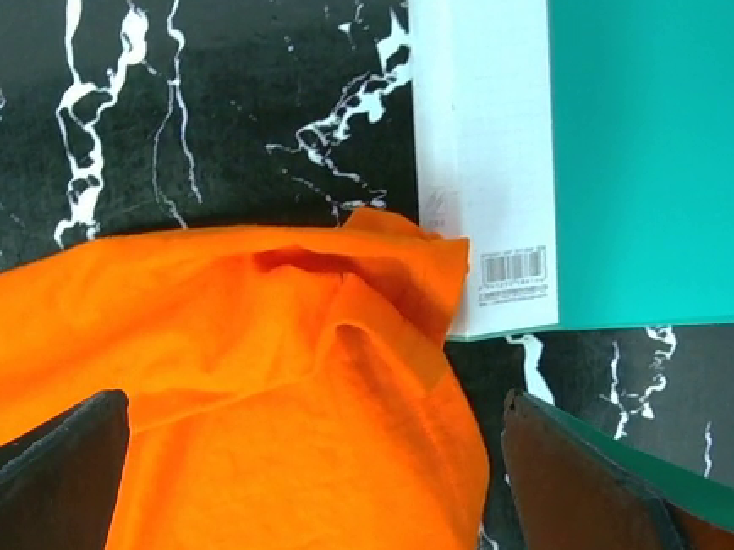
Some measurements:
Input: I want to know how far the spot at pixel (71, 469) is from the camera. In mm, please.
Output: ~112 mm
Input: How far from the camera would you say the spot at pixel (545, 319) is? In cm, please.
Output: ~25.9 cm
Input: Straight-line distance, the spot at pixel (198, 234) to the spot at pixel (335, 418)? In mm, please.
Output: ~95 mm
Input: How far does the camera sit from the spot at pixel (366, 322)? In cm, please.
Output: ~21.5 cm
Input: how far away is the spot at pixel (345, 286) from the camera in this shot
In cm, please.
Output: ~22.8 cm
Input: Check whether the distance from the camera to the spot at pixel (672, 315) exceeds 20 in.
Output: No
